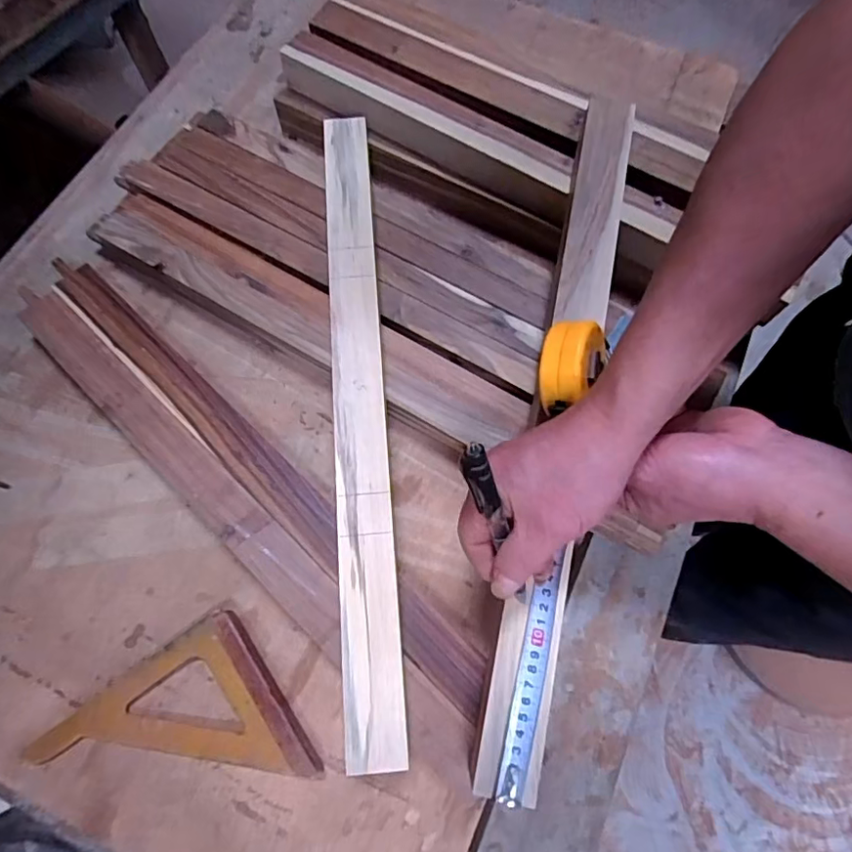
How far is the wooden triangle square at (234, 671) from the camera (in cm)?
41.5
